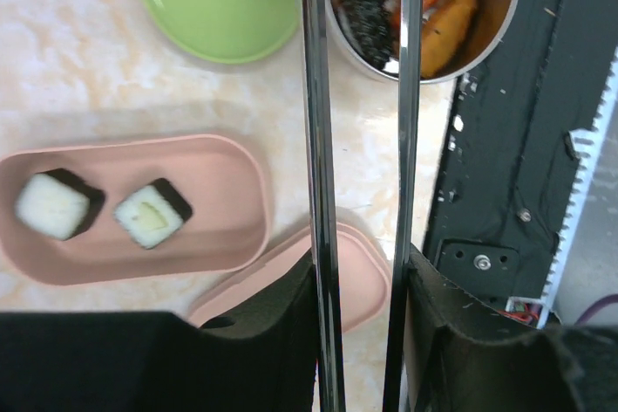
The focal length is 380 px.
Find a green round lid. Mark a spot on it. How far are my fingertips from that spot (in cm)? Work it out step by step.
Where the fingertips would meet: pixel (363, 251), depth ~ 14.9 cm
Green round lid: pixel (230, 27), depth ~ 26.3 cm
Forward = object depth - fingertip depth = 26.3 - 14.9 = 11.4 cm
Right of the fingertips ~ -9.4 cm
Down from the fingertips ~ -14.2 cm
Straight-line distance = sqrt(forward**2 + right**2 + down**2) = sqrt(11.4**2 + (-9.4)**2 + (-14.2)**2) = 20.5 cm
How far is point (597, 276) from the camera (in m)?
0.344
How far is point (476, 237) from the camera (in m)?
0.328
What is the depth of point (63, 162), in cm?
28.6
